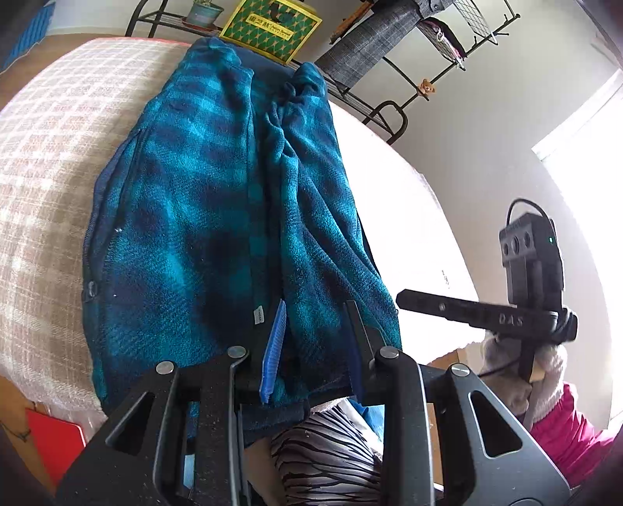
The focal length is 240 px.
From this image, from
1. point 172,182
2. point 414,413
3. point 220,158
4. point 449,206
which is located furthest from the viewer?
point 449,206

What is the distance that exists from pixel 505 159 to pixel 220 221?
146.0cm

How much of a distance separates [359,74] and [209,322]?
1.133 meters

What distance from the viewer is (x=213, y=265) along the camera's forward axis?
0.156 m

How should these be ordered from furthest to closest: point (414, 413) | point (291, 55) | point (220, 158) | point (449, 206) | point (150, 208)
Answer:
1. point (449, 206)
2. point (291, 55)
3. point (220, 158)
4. point (150, 208)
5. point (414, 413)

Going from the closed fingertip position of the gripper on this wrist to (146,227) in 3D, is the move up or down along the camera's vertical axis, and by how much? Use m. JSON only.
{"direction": "up", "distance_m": 0.047}

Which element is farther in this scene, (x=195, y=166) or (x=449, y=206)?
(x=449, y=206)

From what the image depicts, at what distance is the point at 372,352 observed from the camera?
0.081 meters

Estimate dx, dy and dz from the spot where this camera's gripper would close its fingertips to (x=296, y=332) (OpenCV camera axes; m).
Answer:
(-0.010, 0.022, 0.021)

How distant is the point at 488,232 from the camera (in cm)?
102.0

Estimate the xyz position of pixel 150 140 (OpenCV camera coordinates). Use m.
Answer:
(-0.136, -0.088, 0.153)

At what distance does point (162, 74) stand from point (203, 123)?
0.234 m

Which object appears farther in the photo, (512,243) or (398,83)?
(398,83)

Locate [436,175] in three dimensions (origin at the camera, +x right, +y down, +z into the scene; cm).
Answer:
(78.5, -44.6, 133.2)

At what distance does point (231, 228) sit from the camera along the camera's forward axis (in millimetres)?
180

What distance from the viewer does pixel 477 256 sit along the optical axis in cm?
105.6

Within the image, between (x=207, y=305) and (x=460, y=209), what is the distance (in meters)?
1.401

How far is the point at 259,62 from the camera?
16.53 inches

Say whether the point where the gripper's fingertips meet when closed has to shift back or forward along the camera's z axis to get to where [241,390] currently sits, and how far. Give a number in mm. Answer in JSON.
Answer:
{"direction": "back", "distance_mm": 67}

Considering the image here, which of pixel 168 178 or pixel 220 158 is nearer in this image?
pixel 168 178

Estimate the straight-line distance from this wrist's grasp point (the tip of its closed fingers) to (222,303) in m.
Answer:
0.061

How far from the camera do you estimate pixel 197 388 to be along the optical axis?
63mm

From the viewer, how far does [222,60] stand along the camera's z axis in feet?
0.877

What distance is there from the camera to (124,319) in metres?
0.092

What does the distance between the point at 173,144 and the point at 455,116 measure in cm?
168.7

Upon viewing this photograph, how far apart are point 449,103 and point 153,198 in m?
1.817

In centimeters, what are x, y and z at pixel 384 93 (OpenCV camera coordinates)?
(49.8, -106.0, 137.9)
